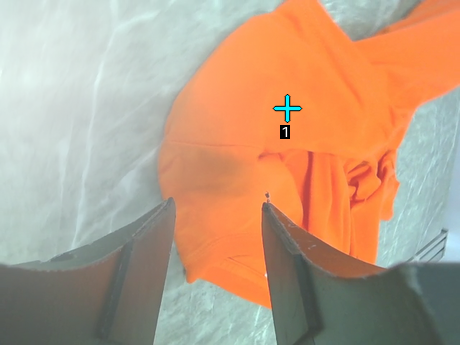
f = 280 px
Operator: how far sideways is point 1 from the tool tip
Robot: Right 2.0 inches
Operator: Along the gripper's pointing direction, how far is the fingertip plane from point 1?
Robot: Around 4.1 inches
